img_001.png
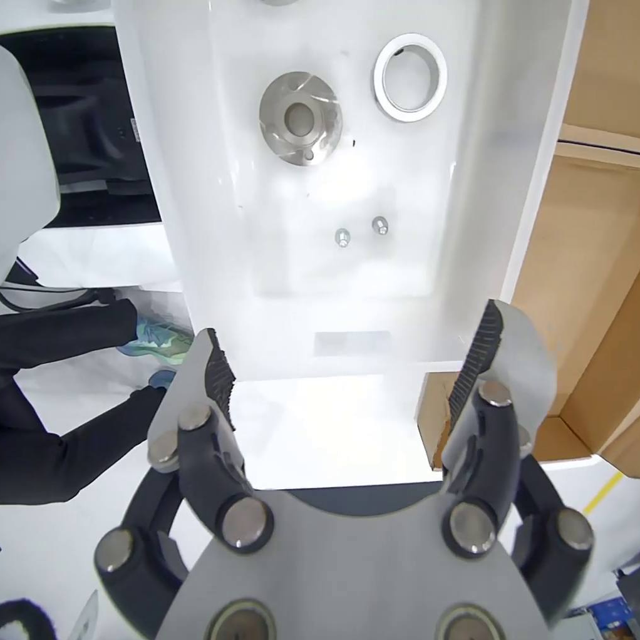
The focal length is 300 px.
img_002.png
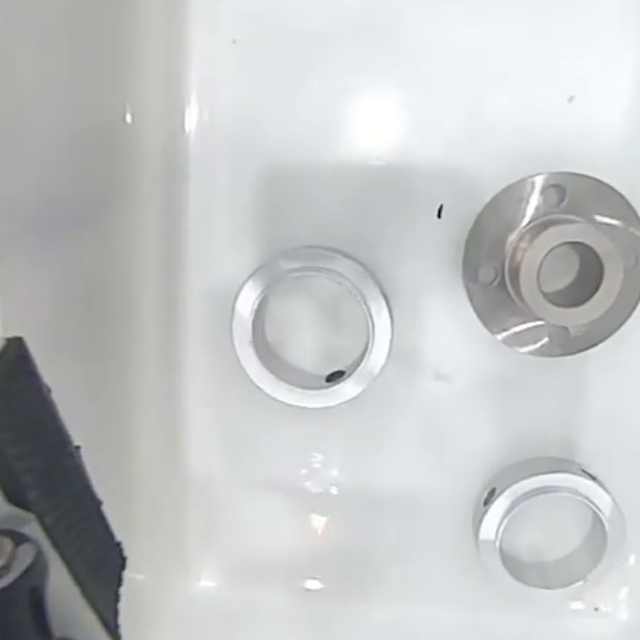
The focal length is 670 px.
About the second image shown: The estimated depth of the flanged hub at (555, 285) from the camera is 19 centimetres.
